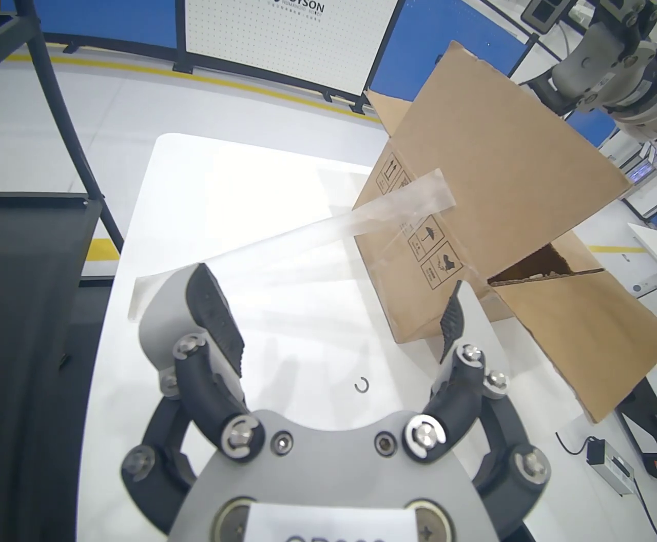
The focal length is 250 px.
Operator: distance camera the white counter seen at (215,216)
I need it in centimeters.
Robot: 36.0 cm
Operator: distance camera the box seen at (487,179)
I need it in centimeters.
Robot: 20.2 cm
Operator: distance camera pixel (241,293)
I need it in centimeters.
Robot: 30.9 cm
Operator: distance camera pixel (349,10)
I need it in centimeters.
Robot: 166.8 cm
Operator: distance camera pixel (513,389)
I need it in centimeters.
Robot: 35.5 cm
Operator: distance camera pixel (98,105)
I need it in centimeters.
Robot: 123.9 cm
